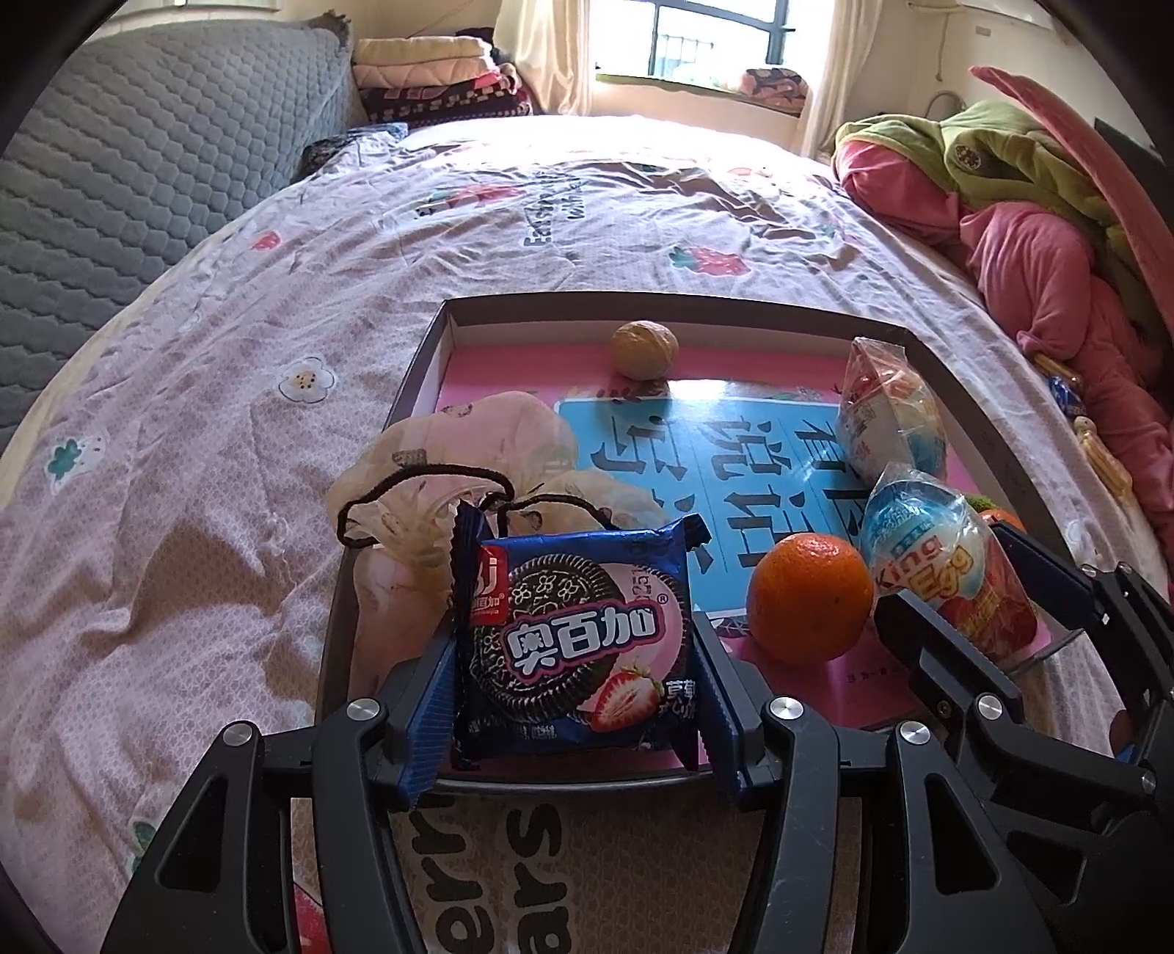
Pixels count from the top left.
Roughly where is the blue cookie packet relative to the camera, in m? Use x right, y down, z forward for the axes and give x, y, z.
(0.000, 0.033, 0.100)
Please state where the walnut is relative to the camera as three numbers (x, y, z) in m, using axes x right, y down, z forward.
(0.031, -0.073, 0.206)
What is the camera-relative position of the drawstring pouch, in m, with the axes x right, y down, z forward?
(-0.027, -0.012, 0.111)
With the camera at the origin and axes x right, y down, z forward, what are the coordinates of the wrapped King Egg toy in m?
(0.108, 0.016, 0.100)
